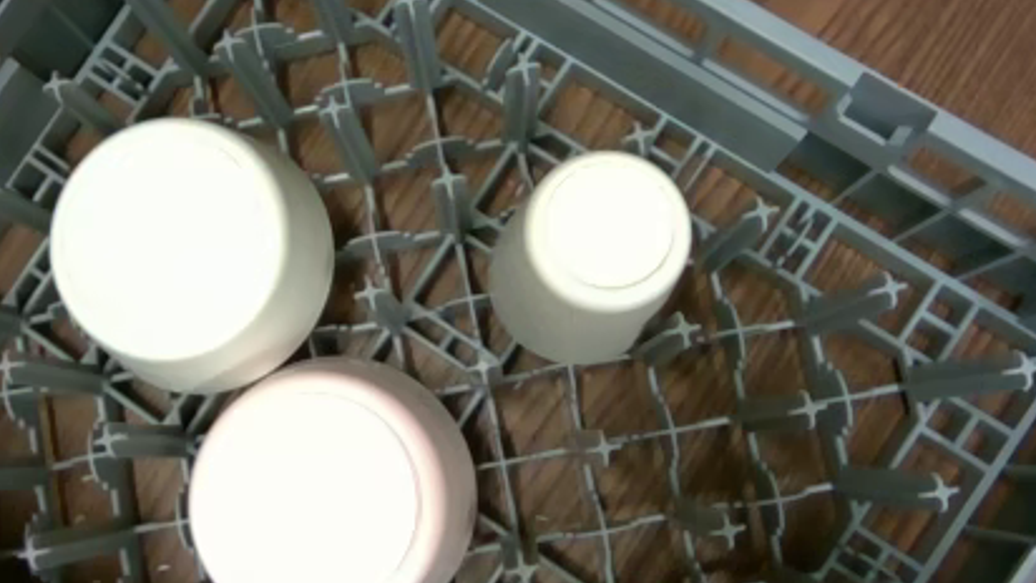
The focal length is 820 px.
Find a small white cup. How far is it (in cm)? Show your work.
Position in the image: (194, 252)
Opposite edges: (64, 193), (316, 319)
Size in the image = sqrt((316 - 64)^2 + (319 - 193)^2) = 282 px
Real size: about 11.2 cm
Depth = focal length * real size / size in the image = 820 * 11.2 / 282 = 32.6 cm
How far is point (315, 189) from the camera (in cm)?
36.1
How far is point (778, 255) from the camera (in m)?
0.380
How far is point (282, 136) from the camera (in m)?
0.396
